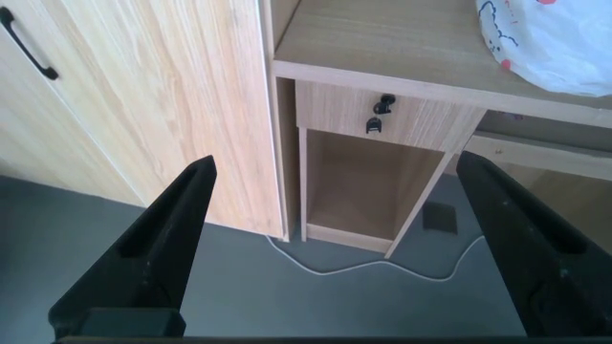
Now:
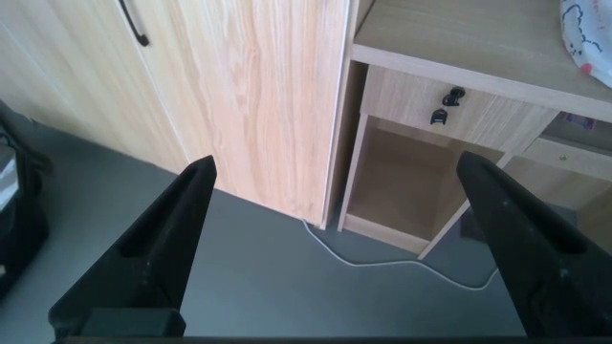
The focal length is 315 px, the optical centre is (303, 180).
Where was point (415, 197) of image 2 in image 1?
[374, 197]
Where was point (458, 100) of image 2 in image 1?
[389, 107]
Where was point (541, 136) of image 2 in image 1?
[475, 133]
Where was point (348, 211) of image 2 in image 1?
[308, 221]
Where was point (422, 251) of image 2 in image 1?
[387, 250]
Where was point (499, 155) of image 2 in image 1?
[440, 155]
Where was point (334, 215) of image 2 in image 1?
[295, 227]
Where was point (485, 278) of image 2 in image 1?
[451, 267]
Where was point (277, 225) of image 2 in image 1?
[240, 243]
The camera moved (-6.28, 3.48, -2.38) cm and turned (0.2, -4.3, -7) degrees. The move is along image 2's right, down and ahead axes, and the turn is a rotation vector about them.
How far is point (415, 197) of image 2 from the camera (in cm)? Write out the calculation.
Match in image 1: (374, 197)
Lens distortion: small
Corrected for the turn = (374, 197) rotated by (-0.2, 4.3, 7) degrees = (397, 209)
Parallax in x = 397 - 415 = -18 px
Pixels from centre = 397 - 303 = 94 px
Depth = (focal length * move right - pixels from centre * move ahead) / parallax = (315 * (-6.28) - 94 * (-2.38)) / (-18) = (-1978.2 - (-223.72)) / (-18) = -1754.48 / (-18) = 97.5 cm
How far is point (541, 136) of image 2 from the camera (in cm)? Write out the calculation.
Match in image 1: (475, 133)
Lens distortion: small
Corrected for the turn = (475, 133) rotated by (-0.2, 4.3, 7) degrees = (512, 156)
Parallax in x = 512 - 541 = -29 px
Pixels from centre = 512 - 303 = 209 px
Depth = (focal length * move right - pixels from centre * move ahead) / parallax = (315 * (-6.28) - 209 * (-2.38)) / (-29) = (-1978.2 - (-497.42)) / (-29) = -1480.78 / (-29) = 51.1 cm
